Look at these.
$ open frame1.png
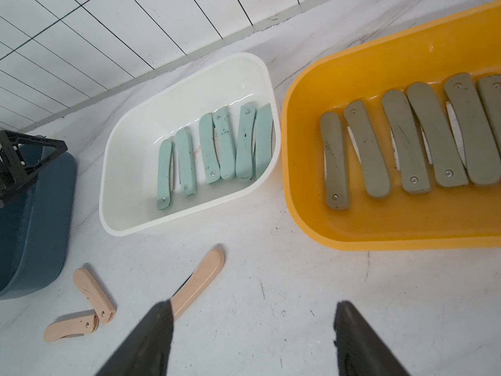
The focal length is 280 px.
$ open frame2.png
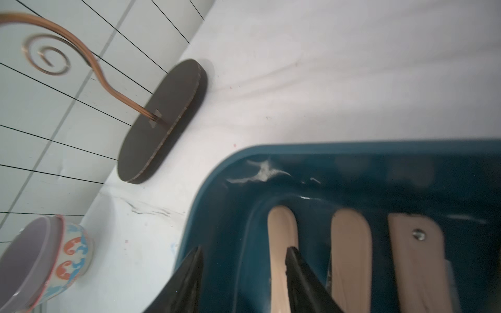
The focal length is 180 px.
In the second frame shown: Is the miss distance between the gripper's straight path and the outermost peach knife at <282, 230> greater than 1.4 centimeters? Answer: yes
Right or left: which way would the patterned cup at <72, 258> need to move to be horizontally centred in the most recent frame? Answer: right
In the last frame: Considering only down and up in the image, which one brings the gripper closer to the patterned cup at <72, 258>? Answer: down
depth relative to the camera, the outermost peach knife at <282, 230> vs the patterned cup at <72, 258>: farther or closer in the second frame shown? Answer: closer
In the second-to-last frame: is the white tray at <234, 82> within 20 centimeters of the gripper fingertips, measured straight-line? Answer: no
